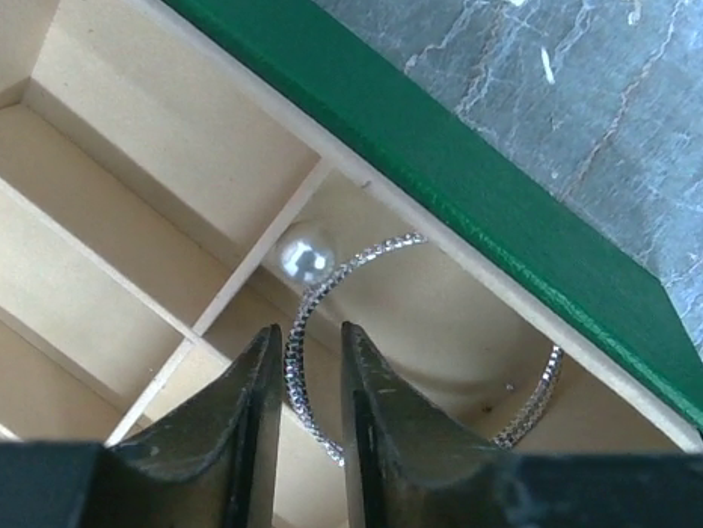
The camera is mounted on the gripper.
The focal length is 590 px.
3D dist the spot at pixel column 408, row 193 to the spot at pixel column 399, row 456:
41 mm
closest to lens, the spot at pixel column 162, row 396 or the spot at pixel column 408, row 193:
The spot at pixel column 408, row 193
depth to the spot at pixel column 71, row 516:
39 mm
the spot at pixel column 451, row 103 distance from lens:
144 mm
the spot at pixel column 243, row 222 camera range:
163 mm
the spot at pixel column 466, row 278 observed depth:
157 mm
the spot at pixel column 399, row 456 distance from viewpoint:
76 mm
